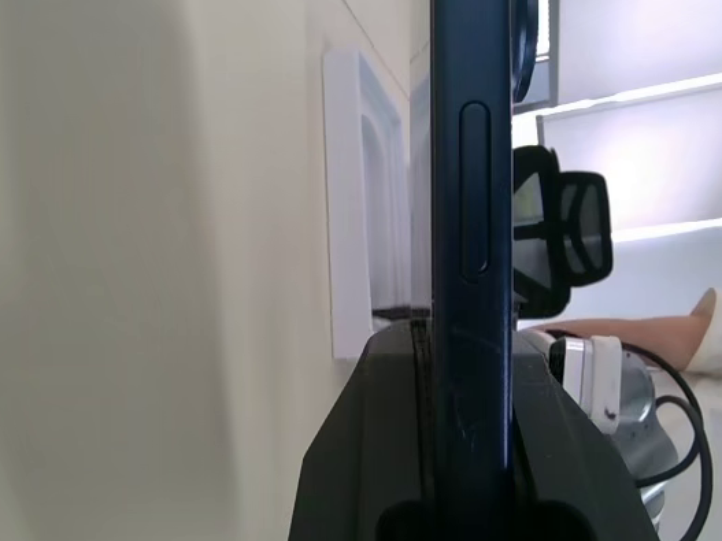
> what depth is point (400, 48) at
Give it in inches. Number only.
18.0
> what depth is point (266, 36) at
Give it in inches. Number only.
9.1
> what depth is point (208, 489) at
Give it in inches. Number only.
6.3
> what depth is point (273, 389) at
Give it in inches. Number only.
8.0
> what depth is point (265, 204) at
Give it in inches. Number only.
8.4
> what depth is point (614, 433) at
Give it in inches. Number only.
12.5
